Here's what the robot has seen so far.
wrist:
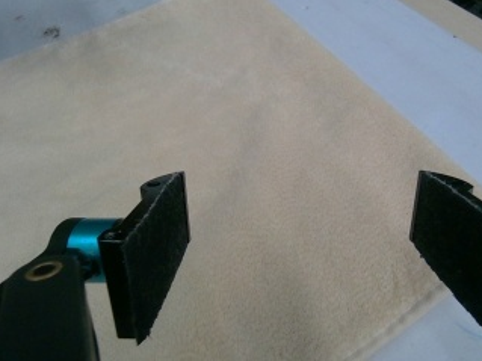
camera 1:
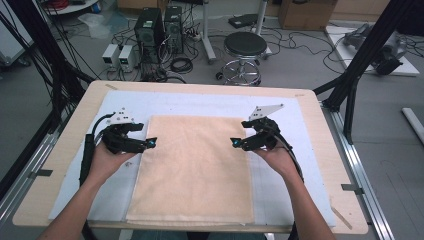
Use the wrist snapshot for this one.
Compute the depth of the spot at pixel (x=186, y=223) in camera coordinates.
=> roughly 11.1 centimetres
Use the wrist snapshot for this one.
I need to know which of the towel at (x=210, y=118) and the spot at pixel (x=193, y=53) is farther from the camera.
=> the spot at pixel (x=193, y=53)
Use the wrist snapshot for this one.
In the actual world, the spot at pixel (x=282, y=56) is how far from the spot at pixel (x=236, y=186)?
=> roughly 14.5 centimetres
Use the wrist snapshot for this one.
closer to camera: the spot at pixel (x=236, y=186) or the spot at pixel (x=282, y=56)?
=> the spot at pixel (x=236, y=186)
